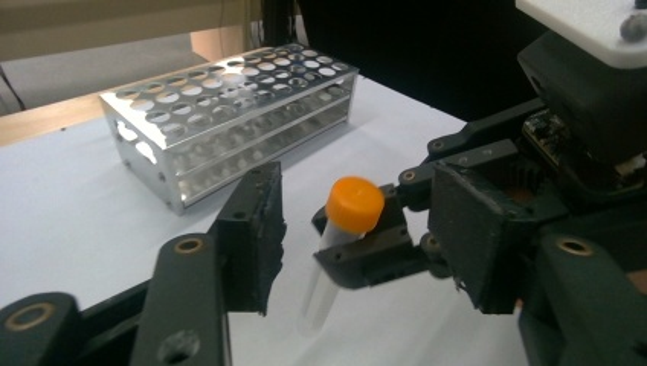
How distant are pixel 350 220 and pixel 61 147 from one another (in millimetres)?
353

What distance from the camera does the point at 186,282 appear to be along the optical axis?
6.1 cm

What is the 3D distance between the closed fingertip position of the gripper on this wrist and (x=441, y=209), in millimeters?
31

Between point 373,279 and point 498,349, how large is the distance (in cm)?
15.9

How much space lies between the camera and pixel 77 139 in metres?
0.35

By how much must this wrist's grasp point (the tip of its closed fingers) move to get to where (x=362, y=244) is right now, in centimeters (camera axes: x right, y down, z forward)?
(0.6, 1.6, 1.5)

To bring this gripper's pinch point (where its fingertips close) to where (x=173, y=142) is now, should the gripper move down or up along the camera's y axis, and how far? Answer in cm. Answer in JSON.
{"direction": "up", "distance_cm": 3.8}

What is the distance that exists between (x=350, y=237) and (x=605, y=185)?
84 millimetres

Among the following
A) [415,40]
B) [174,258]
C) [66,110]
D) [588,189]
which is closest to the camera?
[174,258]

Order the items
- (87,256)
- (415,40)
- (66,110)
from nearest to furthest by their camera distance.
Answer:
(87,256)
(66,110)
(415,40)

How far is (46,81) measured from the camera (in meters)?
1.73

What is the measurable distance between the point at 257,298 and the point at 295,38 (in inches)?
62.64

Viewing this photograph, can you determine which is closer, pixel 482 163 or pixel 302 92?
pixel 482 163

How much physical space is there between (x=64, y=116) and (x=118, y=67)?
6.085 feet

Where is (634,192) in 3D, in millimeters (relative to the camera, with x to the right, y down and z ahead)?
(93, 3, 98)

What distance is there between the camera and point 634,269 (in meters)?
0.11

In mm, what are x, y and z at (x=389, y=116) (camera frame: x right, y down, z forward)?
(91, -91, 455)

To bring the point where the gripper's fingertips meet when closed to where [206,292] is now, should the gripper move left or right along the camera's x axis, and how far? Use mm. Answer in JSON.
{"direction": "left", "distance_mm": 30}

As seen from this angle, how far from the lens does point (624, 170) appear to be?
100 millimetres

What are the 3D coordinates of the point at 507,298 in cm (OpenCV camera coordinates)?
(4.1, 2.6, 7.4)

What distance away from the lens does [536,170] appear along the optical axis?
127mm

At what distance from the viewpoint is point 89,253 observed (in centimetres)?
25.0

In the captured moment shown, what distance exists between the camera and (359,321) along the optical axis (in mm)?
234

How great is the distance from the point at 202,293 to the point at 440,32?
113.2 cm

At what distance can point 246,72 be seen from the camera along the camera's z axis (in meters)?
0.34

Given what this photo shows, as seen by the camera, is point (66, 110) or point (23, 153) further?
point (66, 110)

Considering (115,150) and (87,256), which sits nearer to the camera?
(87,256)
